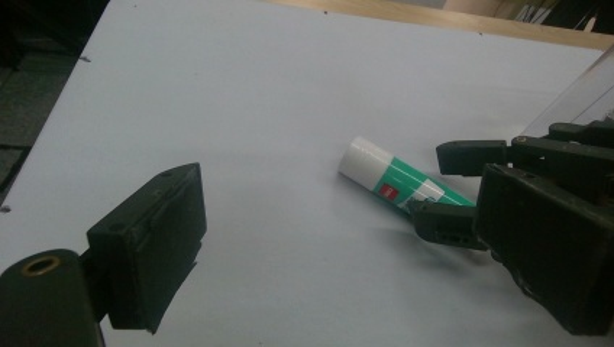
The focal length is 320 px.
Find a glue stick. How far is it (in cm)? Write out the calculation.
Position in the image: (369, 165)
Edges: (394, 205), (414, 170)
Size in pixels = √((414 − 394)² + (205 − 170)²) = 40 px
Physical size ≈ 2.4 cm
Depth = focal length × physical size / size in pixels = 320 × 2.4 / 40 = 19.2 cm
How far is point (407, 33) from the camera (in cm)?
34.8
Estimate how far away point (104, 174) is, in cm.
17.4
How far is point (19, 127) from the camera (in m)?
0.95
